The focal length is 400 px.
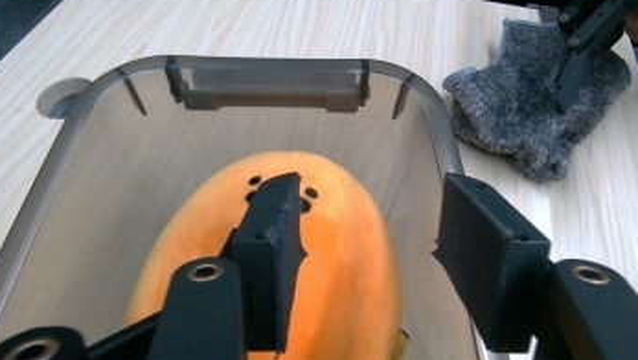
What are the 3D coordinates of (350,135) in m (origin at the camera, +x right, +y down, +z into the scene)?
(0.018, -0.025, 0.222)

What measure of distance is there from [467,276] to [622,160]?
1.064ft

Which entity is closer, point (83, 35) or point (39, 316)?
point (39, 316)

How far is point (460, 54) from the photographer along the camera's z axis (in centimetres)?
39.3

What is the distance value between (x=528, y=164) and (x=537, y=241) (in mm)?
258

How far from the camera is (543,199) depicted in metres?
0.301

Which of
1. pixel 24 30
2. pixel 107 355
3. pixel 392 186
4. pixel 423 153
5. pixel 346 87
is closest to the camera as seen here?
pixel 107 355

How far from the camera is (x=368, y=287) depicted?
0.170 metres

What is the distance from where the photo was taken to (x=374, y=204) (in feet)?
0.643

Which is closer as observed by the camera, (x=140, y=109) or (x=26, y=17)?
(x=140, y=109)

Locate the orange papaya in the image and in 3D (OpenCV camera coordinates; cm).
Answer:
(315,261), at (-0.1, 3.3, 16.1)

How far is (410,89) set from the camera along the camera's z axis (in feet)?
0.609

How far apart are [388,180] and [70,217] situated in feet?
0.501

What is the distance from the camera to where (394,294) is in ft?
0.582

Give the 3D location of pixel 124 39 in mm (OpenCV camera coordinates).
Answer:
(-191, -139, 400)

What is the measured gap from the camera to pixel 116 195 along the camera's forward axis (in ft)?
0.644

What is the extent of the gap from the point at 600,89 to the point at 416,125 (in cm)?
21.7

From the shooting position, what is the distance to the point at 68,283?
163mm
